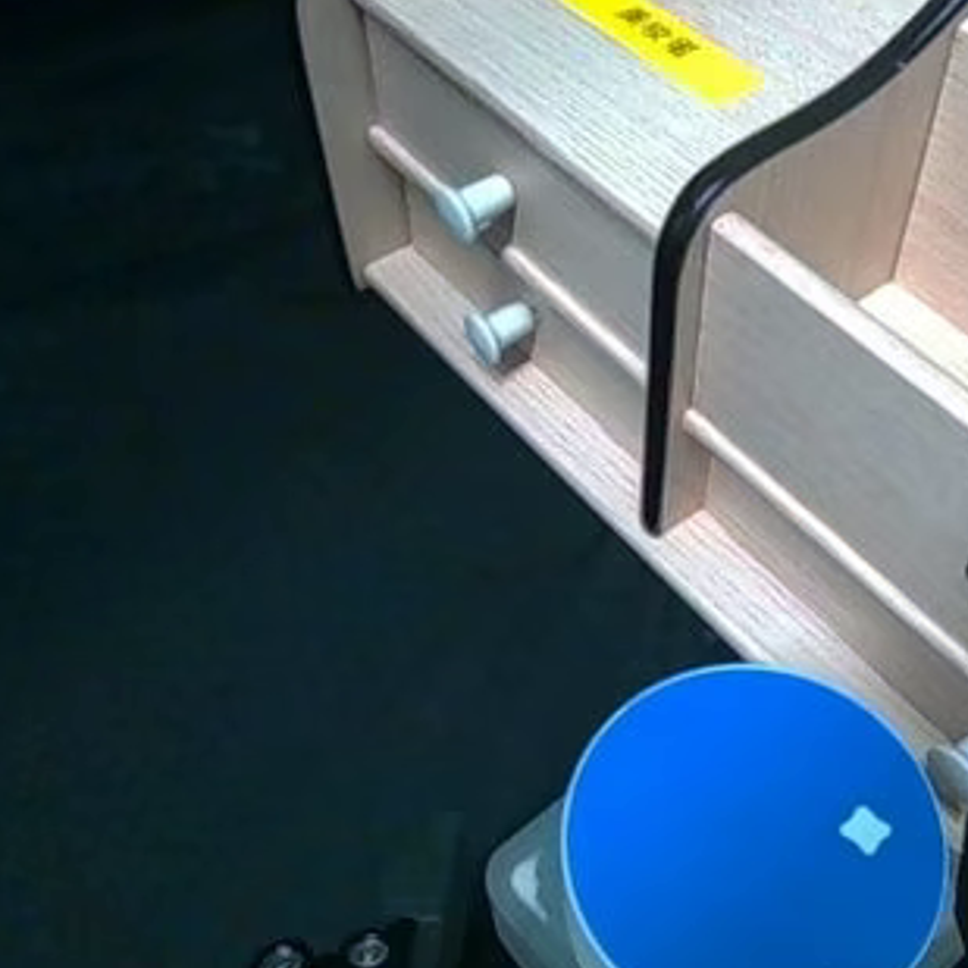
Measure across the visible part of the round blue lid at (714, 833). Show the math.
Real size ≈ 5.2 cm
Endpoints: (579, 765), (929, 941)
Apparent size = √((929 − 579)² + (941 − 765)²) = 392 px
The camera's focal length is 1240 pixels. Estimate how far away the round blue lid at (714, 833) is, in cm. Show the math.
Distance = focal length × real size / apparent size = 1240 × 5.2 / 392 = 16.4 cm
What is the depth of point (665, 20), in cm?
24.5
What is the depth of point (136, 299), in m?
0.30
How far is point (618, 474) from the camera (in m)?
0.27
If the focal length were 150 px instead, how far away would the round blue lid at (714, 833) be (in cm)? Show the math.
Distance = focal length × real size / apparent size = 150 × 5.2 / 392 = 2.0 cm
